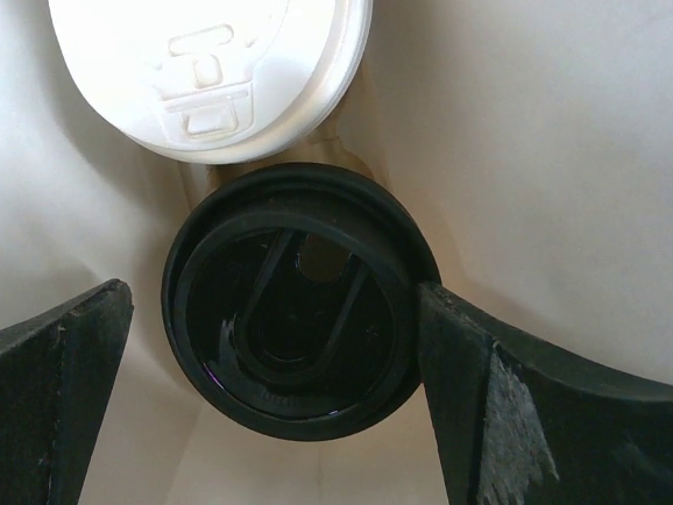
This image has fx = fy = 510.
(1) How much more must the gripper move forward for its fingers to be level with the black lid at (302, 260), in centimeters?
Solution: Approximately 0.8 cm.
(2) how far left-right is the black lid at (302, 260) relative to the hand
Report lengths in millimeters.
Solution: Best guess: 10 mm right.
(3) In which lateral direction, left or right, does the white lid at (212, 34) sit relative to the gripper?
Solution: My answer: left.
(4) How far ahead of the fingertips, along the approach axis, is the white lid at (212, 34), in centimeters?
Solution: Estimated 3.7 cm.
